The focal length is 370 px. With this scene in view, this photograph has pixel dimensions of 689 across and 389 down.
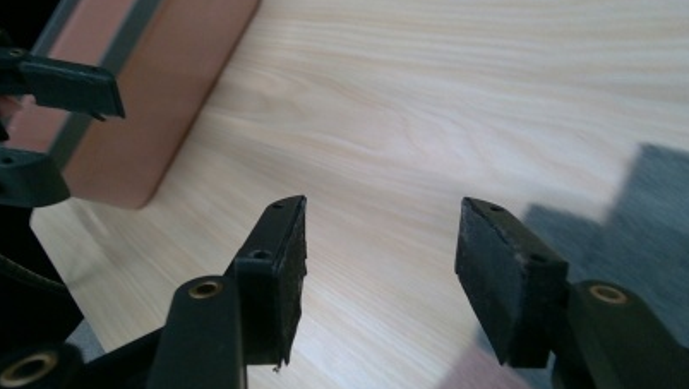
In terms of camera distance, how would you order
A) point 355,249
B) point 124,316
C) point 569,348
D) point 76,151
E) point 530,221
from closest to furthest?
point 569,348 → point 530,221 → point 355,249 → point 76,151 → point 124,316

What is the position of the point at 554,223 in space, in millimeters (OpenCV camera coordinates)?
(90, 13, 159)

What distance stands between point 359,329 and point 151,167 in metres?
0.241

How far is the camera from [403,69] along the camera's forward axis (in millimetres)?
233

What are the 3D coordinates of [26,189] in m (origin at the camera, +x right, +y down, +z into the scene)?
(-0.117, -0.002, 0.137)

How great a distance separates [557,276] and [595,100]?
142 mm

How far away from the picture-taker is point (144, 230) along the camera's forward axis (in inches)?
13.14

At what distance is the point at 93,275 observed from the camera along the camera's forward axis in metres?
0.358

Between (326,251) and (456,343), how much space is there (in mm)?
88

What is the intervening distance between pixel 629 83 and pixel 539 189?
0.197 ft

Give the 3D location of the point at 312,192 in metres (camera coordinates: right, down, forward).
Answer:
(-0.020, -0.001, 0.241)

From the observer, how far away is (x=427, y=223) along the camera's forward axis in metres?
0.192

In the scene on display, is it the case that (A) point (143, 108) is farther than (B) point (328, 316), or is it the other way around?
(A) point (143, 108)

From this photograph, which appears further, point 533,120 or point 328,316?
point 328,316

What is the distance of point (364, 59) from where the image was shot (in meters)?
0.255

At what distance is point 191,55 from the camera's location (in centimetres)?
31.7

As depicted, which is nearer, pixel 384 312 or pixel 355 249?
pixel 384 312

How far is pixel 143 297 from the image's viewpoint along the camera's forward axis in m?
0.303

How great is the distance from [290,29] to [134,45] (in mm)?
120

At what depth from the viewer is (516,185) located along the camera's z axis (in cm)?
17.4

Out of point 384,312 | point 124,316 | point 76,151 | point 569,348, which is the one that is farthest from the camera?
point 124,316

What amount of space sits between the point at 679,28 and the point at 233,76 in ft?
0.989

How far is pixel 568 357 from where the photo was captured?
0.062 meters
